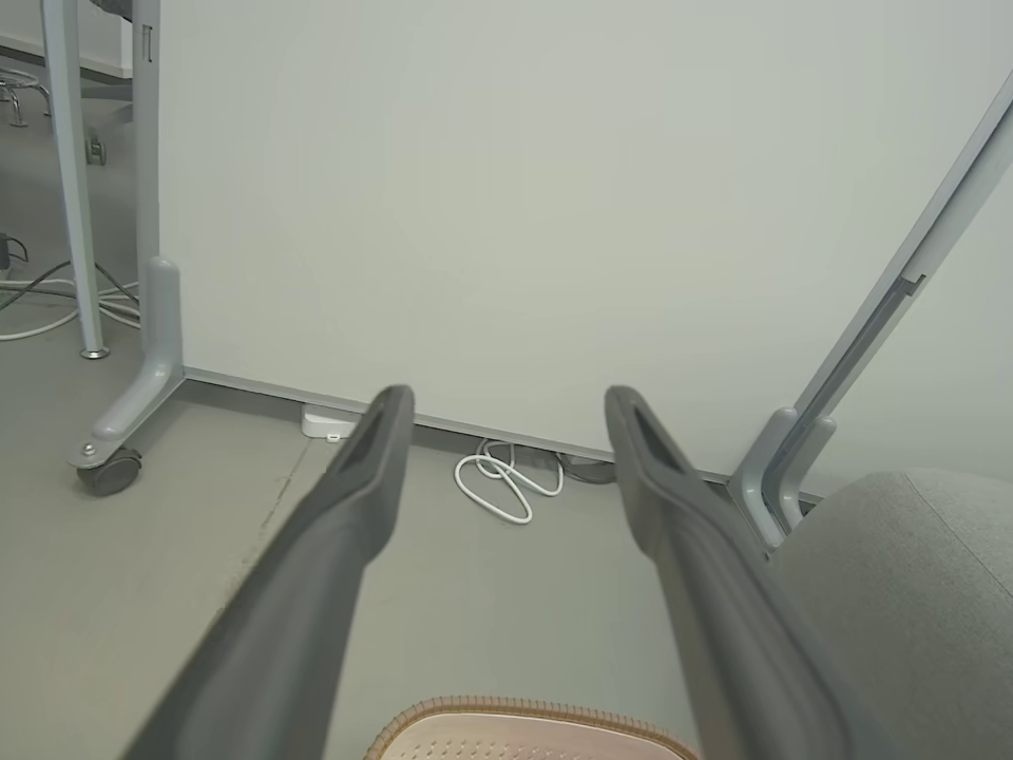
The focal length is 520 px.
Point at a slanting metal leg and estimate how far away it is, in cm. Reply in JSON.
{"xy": [160, 376], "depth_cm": 70.9}
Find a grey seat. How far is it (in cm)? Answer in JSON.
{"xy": [999, 600], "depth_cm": 42.3}
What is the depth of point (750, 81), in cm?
59.4
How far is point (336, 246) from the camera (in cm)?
66.7
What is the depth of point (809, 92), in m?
0.60
